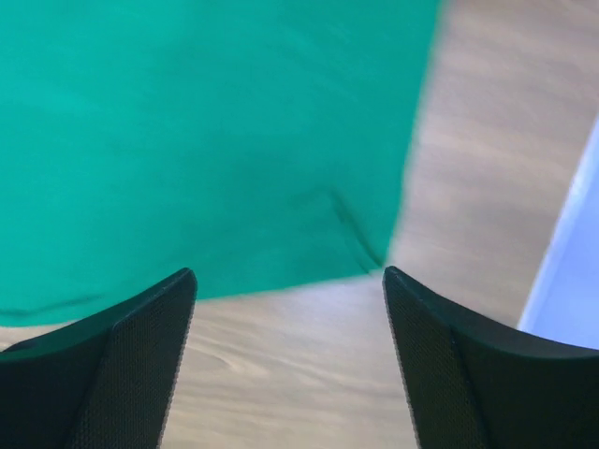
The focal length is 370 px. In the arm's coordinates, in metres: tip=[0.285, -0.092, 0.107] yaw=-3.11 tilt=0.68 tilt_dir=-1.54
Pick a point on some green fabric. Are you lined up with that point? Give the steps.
Green fabric: pixel (223, 139)
Where the gripper would land if lowered vertically: (292, 228)
Error right in the picture ≈ -0.043 m
Error up in the picture ≈ 0.057 m
Picture right, in the arm's axes = (cos(yaw), sin(yaw)) = (cos(-3.11), sin(-3.11)) = (-1.000, -0.032)
Picture up, in the arm's axes = (-sin(yaw), cos(yaw)) = (0.032, -1.000)
Move = error right · picture right + error up · picture up = -0.043 · (-1.000, -0.032) + 0.057 · (0.032, -1.000) = (0.045, -0.056) m
Goal = tip + move = (0.285, -0.092) + (0.045, -0.056) = (0.330, -0.148) m
Length of the move = √(0.045² + (-0.056)²) = 0.072 m
Lined up (within 0.02 m)? 0.072 ≥ 0.02, so no
